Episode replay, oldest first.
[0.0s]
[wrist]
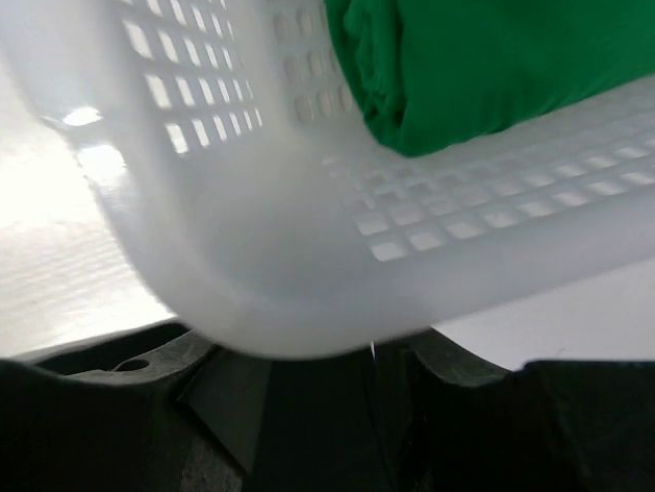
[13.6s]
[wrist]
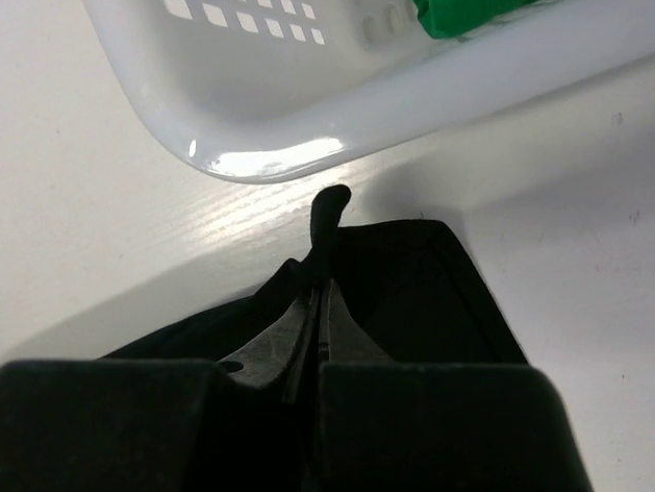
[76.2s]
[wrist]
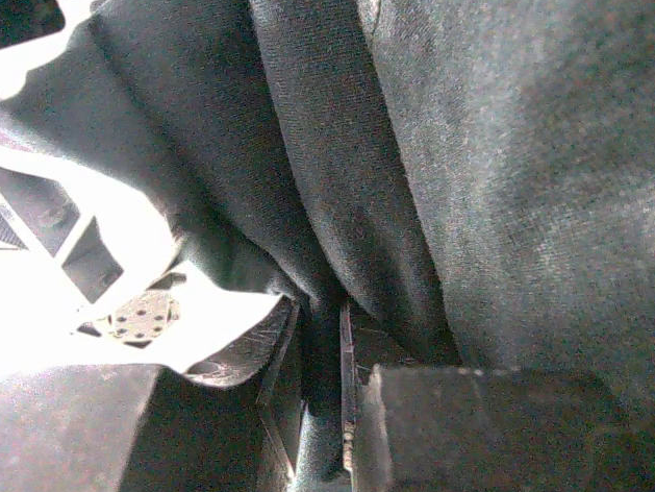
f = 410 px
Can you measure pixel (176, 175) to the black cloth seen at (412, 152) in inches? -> 2.5 in
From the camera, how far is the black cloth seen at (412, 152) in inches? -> 3.8 in
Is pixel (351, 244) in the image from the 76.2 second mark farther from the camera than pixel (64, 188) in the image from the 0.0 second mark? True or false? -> false
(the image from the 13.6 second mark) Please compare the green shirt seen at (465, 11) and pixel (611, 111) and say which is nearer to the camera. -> the green shirt seen at (465, 11)
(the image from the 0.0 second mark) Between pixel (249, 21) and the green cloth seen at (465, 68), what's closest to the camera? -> the green cloth seen at (465, 68)
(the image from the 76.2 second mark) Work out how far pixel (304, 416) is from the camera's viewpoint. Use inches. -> 4.9 in
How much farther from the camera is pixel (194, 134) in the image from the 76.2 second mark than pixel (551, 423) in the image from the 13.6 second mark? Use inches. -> 3.2 in
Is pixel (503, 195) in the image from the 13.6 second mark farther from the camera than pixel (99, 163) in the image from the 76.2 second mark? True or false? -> true
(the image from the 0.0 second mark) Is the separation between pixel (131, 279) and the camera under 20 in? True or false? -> true
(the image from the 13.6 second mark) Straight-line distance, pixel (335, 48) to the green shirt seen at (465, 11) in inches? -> 2.6 in
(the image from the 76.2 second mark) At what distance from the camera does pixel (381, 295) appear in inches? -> 4.5 in
